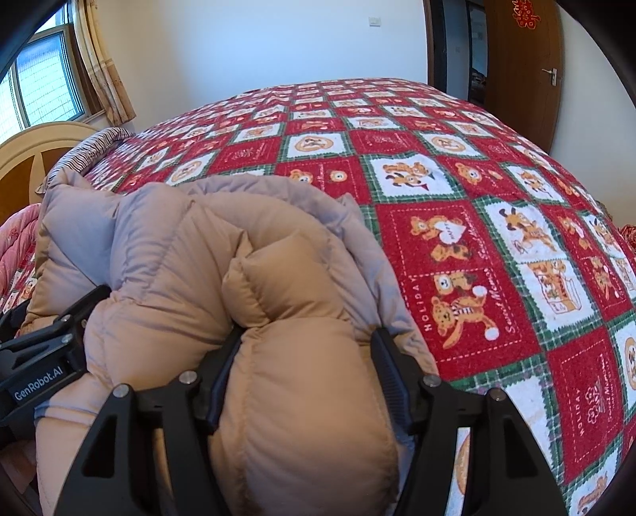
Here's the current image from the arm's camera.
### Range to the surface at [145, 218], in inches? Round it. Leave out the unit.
4

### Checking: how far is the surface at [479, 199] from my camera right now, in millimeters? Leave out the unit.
184

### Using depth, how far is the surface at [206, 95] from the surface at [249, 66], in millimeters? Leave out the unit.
416

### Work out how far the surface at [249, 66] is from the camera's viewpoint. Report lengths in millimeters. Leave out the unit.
1333

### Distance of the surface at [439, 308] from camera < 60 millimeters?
no

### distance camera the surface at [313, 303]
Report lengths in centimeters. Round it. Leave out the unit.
10

